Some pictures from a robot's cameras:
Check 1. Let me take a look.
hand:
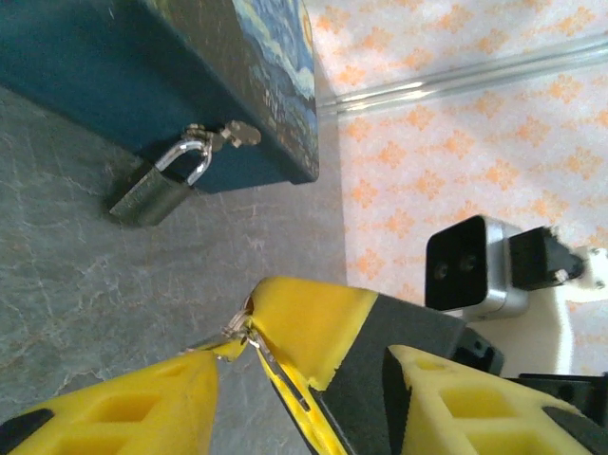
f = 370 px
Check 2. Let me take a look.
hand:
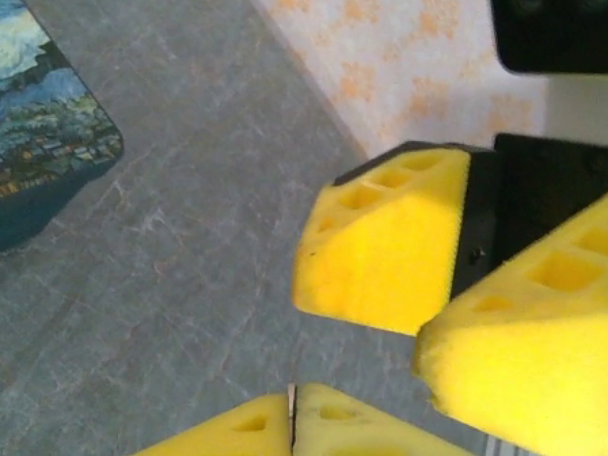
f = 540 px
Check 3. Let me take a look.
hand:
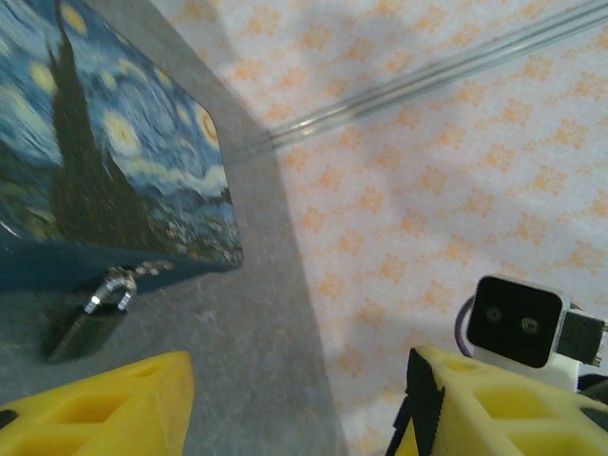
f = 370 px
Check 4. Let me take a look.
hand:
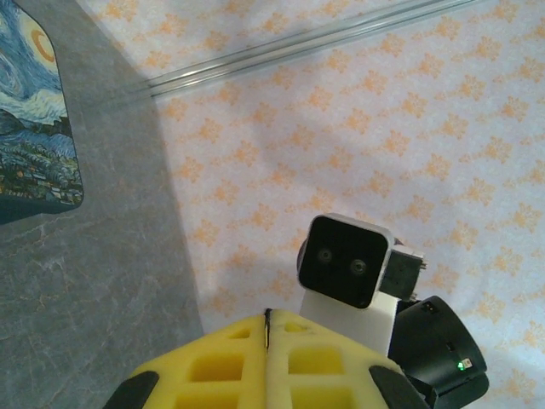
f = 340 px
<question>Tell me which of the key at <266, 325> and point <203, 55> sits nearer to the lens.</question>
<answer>the key at <266, 325></answer>
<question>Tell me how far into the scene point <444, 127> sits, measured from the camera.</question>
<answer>~68.6 centimeters</answer>
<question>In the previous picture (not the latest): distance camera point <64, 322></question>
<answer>~20.2 centimeters</answer>
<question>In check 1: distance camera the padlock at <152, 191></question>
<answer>~16.7 centimeters</answer>
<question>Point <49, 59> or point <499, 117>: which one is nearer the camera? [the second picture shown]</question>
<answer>point <49, 59></answer>
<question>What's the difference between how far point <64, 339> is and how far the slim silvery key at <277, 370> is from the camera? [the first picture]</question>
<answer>~2.8 centimeters</answer>
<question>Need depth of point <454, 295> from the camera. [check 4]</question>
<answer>~63.5 centimeters</answer>
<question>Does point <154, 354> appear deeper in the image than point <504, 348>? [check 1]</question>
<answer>yep</answer>
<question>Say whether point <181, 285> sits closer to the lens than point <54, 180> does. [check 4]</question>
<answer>nope</answer>
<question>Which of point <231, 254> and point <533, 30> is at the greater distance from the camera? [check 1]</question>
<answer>point <533, 30></answer>
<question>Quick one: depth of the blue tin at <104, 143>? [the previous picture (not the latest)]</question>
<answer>~16.3 centimeters</answer>
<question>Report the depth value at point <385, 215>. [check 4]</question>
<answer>~67.0 centimeters</answer>
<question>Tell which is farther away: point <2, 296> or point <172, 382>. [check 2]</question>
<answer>point <172, 382></answer>
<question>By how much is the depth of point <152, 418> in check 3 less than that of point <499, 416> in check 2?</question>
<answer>2.2 centimeters</answer>
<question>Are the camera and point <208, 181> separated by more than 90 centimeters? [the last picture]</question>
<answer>nope</answer>
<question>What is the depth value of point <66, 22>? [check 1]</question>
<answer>~10.3 centimeters</answer>
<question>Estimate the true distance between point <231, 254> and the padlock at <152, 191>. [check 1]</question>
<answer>~11.3 centimeters</answer>
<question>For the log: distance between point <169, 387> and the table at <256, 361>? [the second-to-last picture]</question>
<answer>~34.8 centimeters</answer>
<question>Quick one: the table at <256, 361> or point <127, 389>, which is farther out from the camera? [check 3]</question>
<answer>the table at <256, 361></answer>
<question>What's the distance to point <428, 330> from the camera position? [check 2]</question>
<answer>~9.1 centimeters</answer>
